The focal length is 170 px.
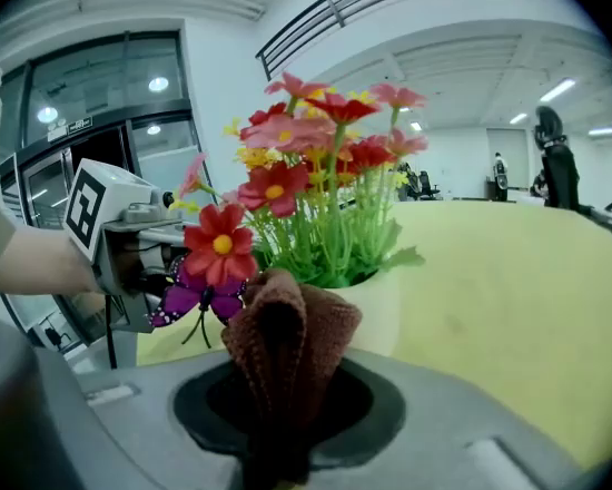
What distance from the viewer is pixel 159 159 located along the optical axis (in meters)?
1.703

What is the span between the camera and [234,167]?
220.3 cm

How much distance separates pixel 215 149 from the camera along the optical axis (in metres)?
1.976

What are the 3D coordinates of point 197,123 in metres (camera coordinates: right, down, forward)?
(-1.469, -1.739, 1.808)

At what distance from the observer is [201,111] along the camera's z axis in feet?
5.704

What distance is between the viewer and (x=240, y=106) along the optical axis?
83.21 inches

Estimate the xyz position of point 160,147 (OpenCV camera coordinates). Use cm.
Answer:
(-196.9, -139.9, 168.7)

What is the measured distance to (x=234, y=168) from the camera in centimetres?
221.0

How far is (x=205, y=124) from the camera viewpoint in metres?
1.813

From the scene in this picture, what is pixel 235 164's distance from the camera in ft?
7.258

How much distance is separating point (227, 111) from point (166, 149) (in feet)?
3.403

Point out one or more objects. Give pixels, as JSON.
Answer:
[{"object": "brown cloth", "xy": [292, 315]}, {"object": "flower pot", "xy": [379, 303]}]
